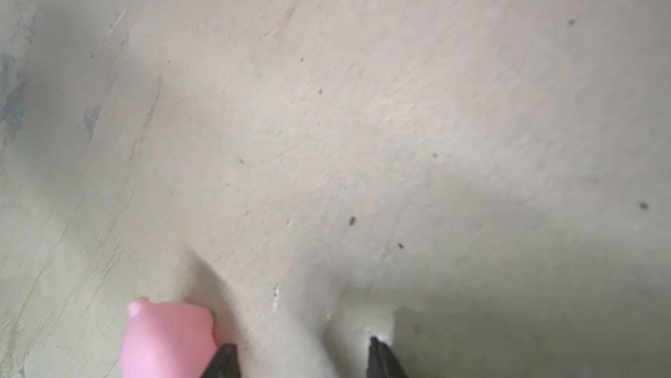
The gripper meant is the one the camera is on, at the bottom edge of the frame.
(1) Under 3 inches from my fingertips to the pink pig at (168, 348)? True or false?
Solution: true
